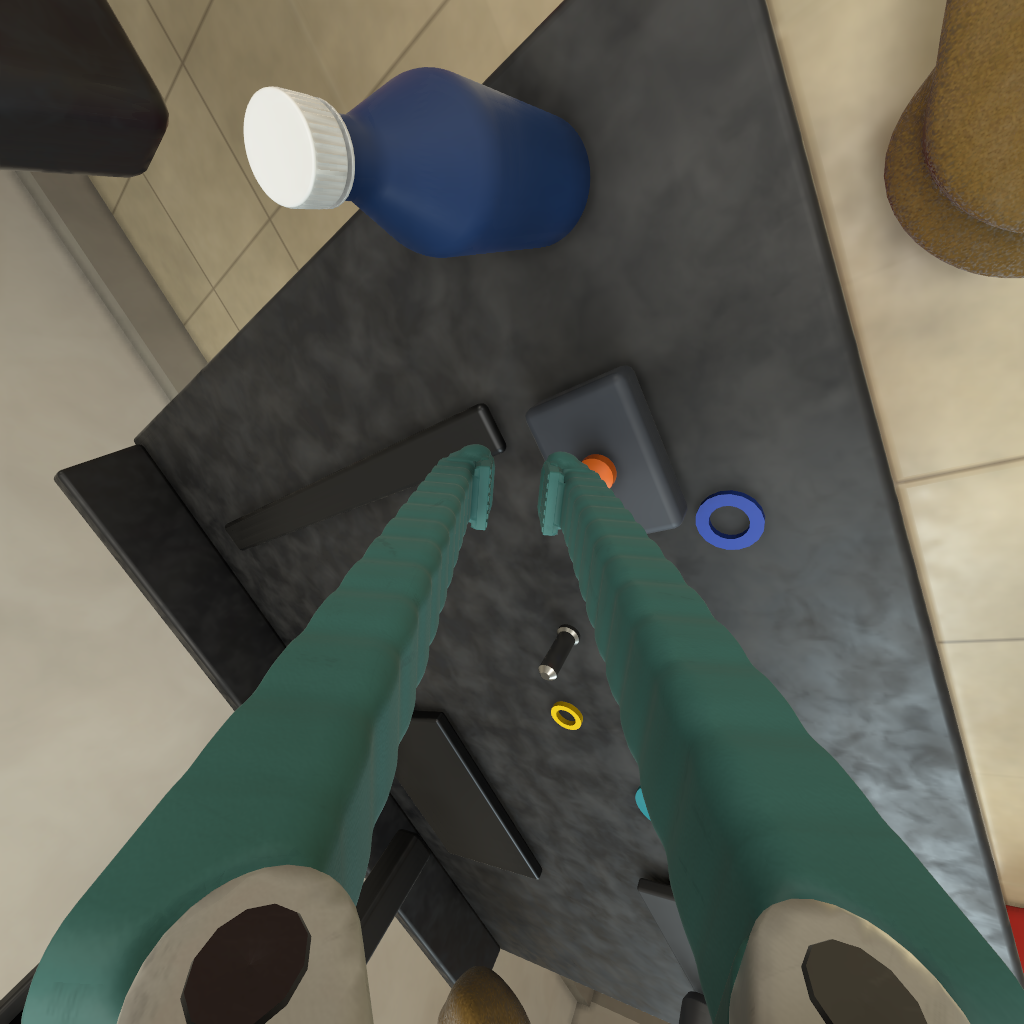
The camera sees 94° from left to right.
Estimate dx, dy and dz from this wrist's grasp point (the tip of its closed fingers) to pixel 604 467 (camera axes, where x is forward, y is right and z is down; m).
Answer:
(0.055, 0.066, -0.018)

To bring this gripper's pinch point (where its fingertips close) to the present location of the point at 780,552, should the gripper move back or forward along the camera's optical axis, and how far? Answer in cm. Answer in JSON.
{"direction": "forward", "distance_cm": 7.2}

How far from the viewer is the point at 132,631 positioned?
67.43 inches

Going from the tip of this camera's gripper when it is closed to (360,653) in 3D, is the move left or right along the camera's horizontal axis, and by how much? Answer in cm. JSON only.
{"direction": "left", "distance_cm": 3.2}

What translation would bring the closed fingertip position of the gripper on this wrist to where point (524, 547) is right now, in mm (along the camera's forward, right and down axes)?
(195, 10, 52)

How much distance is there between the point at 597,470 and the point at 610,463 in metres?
0.012

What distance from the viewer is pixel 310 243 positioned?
150.1 centimetres

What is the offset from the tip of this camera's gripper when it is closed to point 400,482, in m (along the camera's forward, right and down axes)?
(0.216, -0.124, -0.017)

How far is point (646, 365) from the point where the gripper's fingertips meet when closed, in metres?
0.145

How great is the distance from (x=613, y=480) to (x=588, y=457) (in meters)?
0.026

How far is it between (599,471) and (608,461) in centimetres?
1.1

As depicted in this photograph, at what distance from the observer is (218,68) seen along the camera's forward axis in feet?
4.485

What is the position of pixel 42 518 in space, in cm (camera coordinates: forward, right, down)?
(159.3, -156.3, 2.2)

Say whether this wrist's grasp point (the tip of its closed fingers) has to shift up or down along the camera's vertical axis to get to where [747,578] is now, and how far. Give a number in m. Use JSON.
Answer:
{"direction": "down", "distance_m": 0.070}

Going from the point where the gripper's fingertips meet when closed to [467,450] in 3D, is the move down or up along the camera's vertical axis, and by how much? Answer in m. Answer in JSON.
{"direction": "up", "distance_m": 0.022}

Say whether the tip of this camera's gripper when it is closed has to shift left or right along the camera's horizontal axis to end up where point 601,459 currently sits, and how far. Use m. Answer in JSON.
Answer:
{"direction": "right", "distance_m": 0.064}

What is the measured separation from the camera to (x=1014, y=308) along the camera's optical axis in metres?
0.860

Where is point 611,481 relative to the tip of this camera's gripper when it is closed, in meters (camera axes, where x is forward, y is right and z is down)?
(0.058, 0.072, -0.008)

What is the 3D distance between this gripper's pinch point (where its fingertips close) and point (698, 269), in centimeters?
18.6

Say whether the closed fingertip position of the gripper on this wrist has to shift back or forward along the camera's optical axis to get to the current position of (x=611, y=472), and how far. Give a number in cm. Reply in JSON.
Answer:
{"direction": "forward", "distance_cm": 5.5}
